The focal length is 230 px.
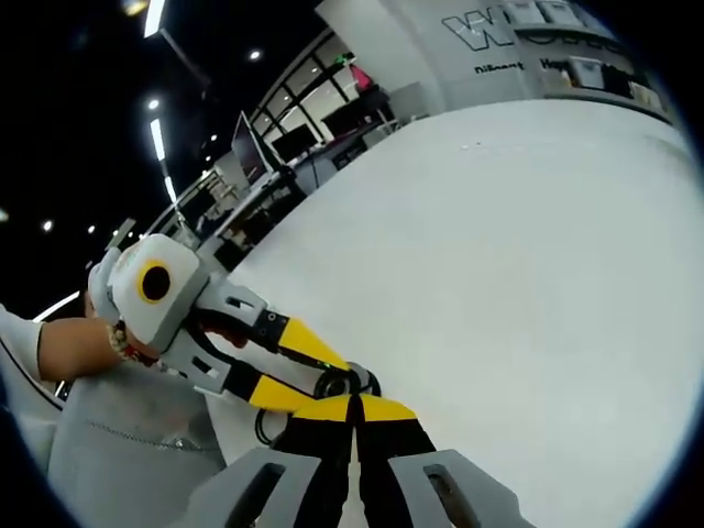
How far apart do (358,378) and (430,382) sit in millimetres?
45

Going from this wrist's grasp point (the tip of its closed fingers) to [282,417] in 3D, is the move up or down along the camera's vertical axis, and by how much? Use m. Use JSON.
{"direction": "down", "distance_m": 0.052}

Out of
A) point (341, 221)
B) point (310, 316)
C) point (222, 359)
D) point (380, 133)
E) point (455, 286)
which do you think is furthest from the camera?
point (380, 133)

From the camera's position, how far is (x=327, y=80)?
99.63 inches

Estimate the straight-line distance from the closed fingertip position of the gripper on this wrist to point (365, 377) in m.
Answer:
0.011

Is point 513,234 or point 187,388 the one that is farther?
point 187,388

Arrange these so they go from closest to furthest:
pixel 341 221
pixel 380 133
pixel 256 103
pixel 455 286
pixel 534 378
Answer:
pixel 534 378 → pixel 455 286 → pixel 341 221 → pixel 380 133 → pixel 256 103

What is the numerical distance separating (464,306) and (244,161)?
2.930ft

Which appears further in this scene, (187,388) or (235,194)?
(235,194)

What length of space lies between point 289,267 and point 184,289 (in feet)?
0.773

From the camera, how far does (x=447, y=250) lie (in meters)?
0.202

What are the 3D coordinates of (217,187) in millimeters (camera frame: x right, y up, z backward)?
(-2985, 1987, -4132)

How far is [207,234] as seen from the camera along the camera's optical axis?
323.2 centimetres

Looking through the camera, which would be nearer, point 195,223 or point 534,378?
point 534,378

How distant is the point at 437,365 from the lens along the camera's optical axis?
0.440 feet

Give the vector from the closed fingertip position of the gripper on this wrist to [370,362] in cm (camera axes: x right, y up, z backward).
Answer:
(0.7, 0.1, -3.7)

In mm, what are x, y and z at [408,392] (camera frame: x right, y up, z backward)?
(34, -71, -131)

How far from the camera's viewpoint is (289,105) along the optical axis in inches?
125.06

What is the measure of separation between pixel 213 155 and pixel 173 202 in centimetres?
141.1

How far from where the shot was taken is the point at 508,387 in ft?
0.323

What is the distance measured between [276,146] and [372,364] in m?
2.718

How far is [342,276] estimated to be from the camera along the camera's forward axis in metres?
0.260

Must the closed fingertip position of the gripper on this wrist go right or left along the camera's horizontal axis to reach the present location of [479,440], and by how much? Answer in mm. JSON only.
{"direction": "right", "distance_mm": 61}

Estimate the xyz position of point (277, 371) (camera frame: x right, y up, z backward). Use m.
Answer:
(-0.074, -0.089, -0.204)

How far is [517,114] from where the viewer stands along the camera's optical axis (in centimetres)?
38.8

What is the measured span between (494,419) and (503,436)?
1.2 cm

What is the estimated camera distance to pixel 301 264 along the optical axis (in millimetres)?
338
